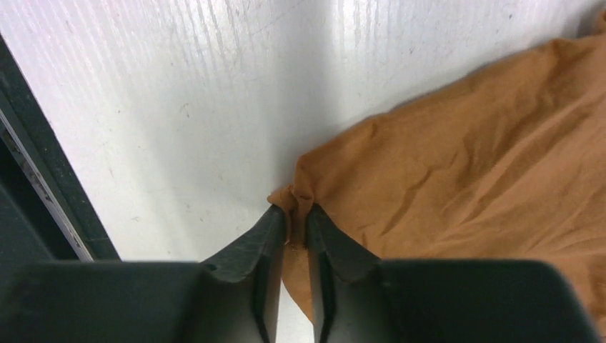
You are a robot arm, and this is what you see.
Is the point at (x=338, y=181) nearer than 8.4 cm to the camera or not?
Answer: no
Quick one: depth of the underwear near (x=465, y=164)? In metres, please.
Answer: 0.136 m
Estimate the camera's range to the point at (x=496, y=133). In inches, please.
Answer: 5.1 in
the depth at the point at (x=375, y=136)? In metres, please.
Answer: 0.130 m
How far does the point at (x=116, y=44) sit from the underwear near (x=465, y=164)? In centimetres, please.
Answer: 14.9 cm
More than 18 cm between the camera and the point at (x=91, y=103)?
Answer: no
